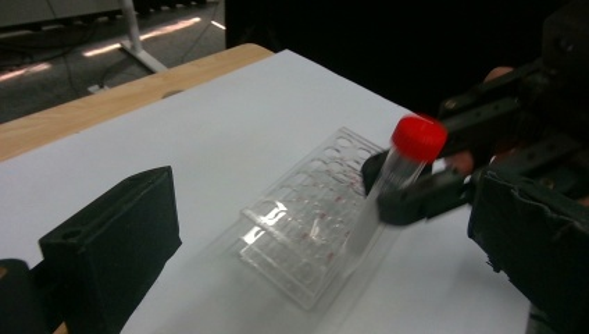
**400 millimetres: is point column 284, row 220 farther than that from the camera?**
nope

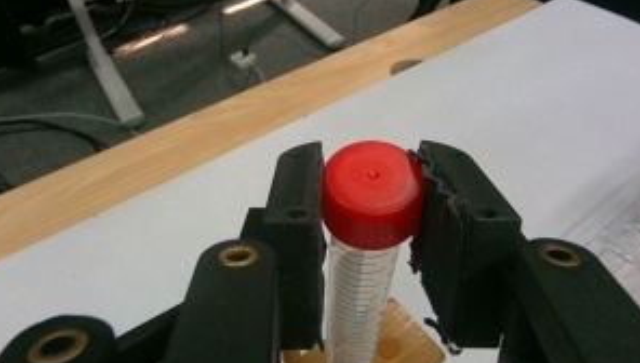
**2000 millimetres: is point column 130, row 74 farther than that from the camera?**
nope

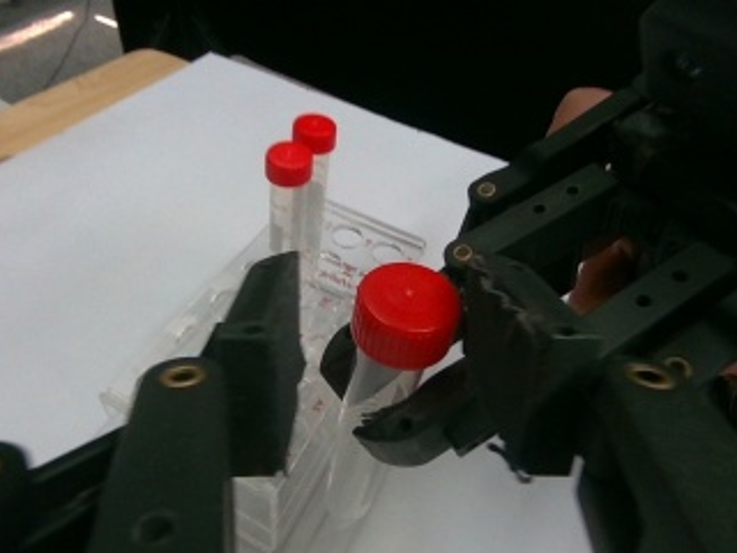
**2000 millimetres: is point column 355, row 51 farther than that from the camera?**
nope

